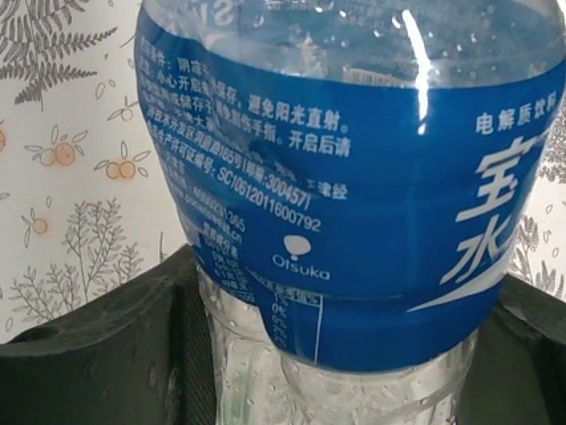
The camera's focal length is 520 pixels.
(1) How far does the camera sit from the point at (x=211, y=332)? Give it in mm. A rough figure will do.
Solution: 122 mm
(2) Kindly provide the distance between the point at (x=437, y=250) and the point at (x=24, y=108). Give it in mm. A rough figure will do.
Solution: 301 mm
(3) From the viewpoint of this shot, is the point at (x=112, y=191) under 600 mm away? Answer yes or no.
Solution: Yes
